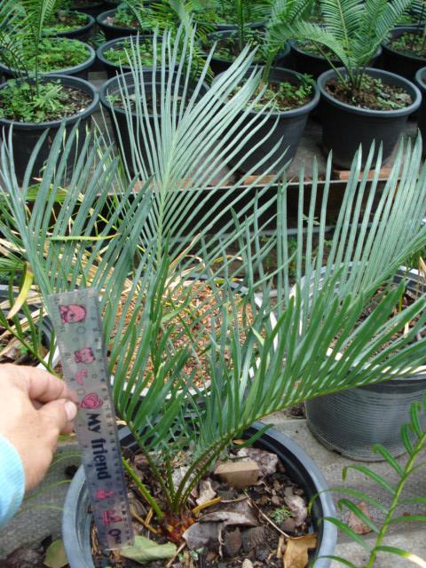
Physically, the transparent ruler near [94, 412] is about 16.0 centimeters in length.
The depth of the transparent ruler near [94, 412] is 55.9 centimeters.
